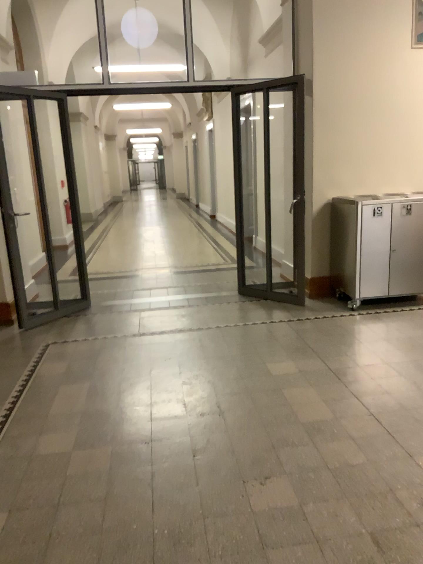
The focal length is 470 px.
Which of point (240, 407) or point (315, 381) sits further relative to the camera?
point (315, 381)

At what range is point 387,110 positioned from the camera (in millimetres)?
4547

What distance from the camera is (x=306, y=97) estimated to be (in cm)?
437

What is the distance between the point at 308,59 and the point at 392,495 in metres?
3.76

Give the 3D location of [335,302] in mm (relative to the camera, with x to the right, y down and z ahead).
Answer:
(1206, 253, 4582)

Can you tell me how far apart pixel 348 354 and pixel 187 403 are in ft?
4.13

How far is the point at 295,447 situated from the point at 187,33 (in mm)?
4027

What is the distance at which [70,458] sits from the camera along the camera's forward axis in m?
2.31

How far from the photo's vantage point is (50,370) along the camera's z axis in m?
3.36

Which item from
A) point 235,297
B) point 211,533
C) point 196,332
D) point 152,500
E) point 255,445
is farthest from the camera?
point 235,297

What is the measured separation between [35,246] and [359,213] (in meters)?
2.93

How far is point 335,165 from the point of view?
181 inches

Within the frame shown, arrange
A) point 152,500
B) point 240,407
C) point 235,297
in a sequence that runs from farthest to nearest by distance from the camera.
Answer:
point 235,297, point 240,407, point 152,500

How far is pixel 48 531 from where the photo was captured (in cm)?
185

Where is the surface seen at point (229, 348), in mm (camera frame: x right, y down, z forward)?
(142, 551, 3598)

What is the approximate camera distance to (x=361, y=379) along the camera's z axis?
2.95 m

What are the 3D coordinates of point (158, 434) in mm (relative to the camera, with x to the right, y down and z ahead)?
(-273, 832, 2482)

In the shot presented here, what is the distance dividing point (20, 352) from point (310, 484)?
2.58m

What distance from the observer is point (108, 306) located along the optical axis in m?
4.78

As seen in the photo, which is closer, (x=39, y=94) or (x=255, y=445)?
(x=255, y=445)

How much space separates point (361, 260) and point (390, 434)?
2128mm

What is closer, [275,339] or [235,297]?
[275,339]

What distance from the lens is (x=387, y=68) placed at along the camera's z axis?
176 inches
